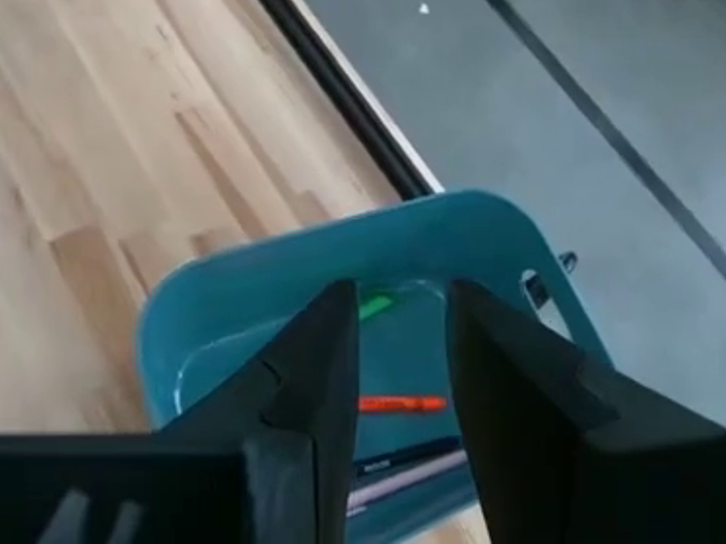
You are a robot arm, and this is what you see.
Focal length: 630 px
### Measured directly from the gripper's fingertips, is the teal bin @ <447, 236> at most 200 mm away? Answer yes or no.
No

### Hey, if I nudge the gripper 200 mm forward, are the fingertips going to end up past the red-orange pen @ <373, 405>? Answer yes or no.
No

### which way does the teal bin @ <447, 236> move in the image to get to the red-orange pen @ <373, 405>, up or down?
Down

